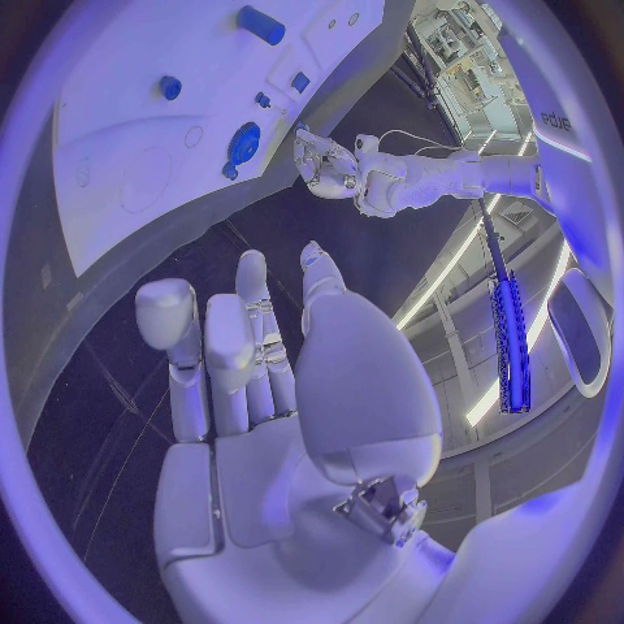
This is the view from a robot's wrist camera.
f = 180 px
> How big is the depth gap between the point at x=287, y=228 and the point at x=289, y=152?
Around 22.7 inches
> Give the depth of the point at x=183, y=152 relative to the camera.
Around 5.2 inches
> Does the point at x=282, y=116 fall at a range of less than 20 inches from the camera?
Yes
